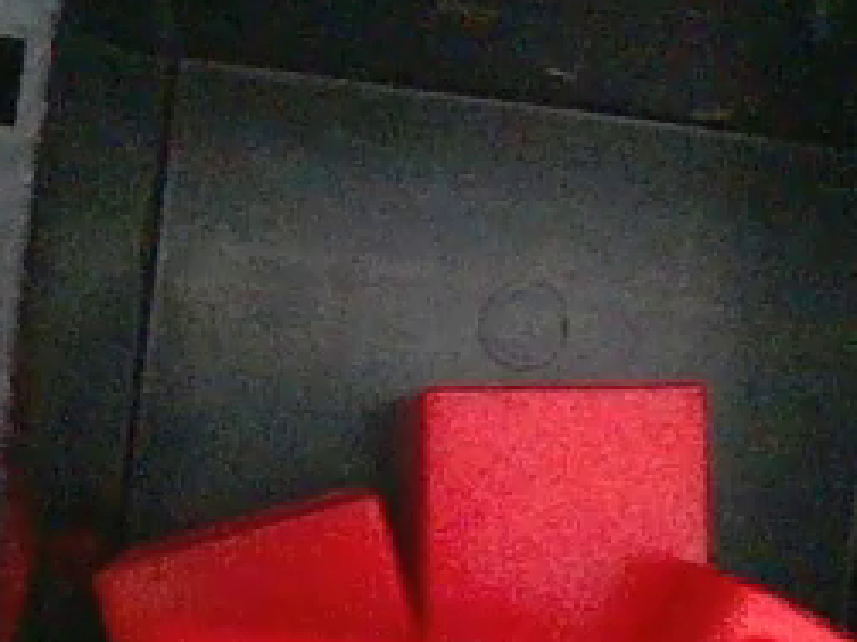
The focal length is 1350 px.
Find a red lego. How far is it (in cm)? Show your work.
Pixel: (558, 490)
Edge pixels: (418, 524), (708, 524)
Span in pixels = 708 - 418 = 290 px
Actual span ≈ 3.2 cm
Distance = focal length · actual span / span in pixels = 1350 · 3.2 / 290 = 14.9 cm
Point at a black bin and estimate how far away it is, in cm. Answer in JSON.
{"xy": [401, 42], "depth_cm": 15.8}
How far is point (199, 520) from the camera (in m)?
0.176
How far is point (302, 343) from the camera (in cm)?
17.7
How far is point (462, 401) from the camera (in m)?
0.147
